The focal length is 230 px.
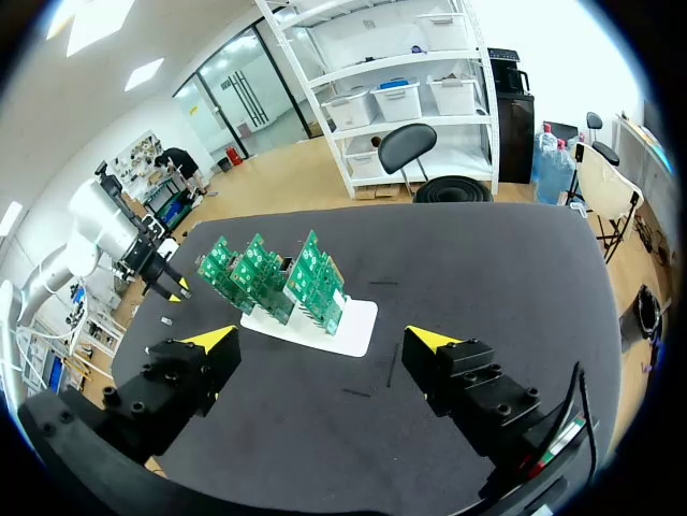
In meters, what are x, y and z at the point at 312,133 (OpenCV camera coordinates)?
(-0.262, -1.837, 3.215)

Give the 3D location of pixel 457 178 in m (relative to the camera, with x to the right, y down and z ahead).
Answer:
(0.499, -0.281, 0.750)

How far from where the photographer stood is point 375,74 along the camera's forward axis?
129.9 cm

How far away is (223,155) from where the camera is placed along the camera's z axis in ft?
13.684

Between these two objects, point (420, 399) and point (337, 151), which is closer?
point (420, 399)

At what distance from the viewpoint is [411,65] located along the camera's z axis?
1131 mm

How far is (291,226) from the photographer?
0.511m

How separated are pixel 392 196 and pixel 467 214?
1.327 m

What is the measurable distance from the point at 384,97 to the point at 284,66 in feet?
8.099

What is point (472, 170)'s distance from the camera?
1252 millimetres

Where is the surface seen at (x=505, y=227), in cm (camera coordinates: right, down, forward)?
(28.7, -3.9, 28.8)

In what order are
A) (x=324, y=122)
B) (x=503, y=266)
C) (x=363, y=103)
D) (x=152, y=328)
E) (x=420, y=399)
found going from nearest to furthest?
(x=420, y=399) → (x=503, y=266) → (x=152, y=328) → (x=363, y=103) → (x=324, y=122)

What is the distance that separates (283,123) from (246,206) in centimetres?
175.9

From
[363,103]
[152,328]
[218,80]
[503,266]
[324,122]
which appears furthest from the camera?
[218,80]

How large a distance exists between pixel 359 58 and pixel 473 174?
1206mm

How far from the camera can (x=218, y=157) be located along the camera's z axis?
4.231 metres

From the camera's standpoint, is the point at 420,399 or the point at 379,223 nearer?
the point at 420,399

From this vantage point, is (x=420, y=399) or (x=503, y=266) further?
(x=503, y=266)

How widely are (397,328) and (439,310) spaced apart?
2.33 inches

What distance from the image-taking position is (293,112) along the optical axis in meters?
3.043

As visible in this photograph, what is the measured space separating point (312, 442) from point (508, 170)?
1810 mm

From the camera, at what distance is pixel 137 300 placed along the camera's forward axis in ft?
6.545

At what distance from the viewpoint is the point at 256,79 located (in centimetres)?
267.8
